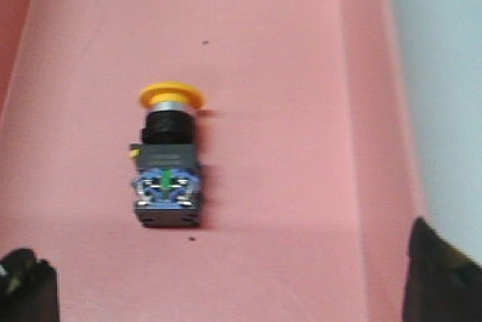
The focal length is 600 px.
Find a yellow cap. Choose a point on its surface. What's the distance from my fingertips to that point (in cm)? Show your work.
Where the fingertips would meet: at (229, 288), depth: about 11.7 cm
Yellow cap: at (182, 92), depth: about 34.7 cm
Ahead = object depth - fingertip depth = 34.7 - 11.7 = 23.0 cm
Right of the fingertips: about -2.2 cm
Down from the fingertips: about -5.0 cm
Total distance = sqrt(ahead^2 + right^2 + down^2) = sqrt(23.0^2 + (-2.2)^2 + (-5.0)^2) = 23.6 cm
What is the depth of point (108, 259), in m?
0.331
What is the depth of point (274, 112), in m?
0.373
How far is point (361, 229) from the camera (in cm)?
32.6
